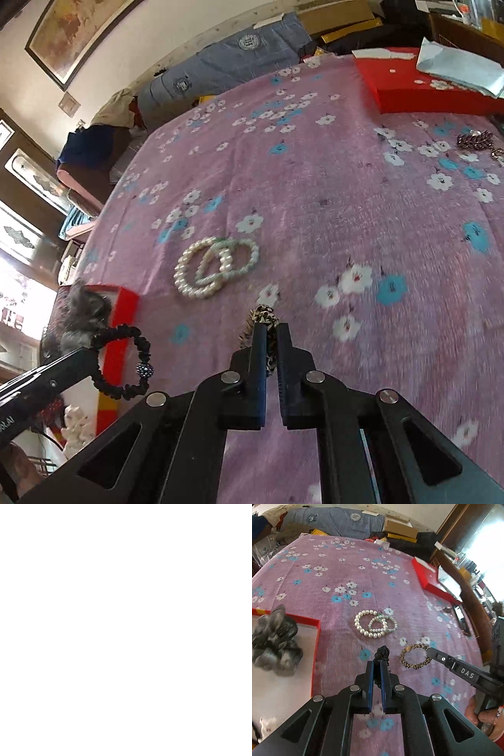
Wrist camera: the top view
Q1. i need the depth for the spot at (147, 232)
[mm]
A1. 329 mm

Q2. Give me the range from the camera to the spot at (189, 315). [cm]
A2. 21.7 cm

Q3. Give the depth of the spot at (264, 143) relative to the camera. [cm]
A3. 30.3 cm

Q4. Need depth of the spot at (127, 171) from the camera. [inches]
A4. 20.9 in

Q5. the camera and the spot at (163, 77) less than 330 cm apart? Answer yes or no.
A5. yes

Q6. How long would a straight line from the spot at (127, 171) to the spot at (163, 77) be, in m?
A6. 1.442 m

